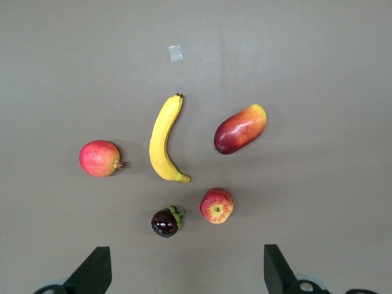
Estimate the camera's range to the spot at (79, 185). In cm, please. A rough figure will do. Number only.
61
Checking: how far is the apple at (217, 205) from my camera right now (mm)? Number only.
528
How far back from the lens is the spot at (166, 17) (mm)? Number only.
530
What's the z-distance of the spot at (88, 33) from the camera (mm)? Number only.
550
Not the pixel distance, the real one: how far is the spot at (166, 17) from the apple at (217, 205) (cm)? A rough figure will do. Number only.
39
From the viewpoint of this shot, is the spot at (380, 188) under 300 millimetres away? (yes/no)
No
